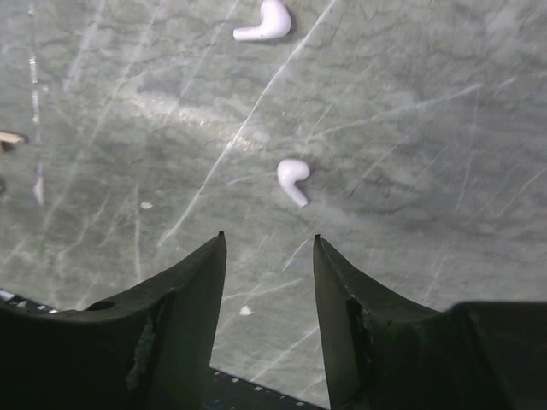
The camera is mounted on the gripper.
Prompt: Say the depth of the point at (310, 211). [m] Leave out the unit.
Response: 0.213

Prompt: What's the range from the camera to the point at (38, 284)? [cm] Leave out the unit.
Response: 28.9

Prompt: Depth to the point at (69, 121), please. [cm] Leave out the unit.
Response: 22.1

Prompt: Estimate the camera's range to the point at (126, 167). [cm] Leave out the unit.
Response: 22.6

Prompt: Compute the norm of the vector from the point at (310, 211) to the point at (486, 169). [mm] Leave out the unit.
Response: 102

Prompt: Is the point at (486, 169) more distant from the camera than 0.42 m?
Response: Nope

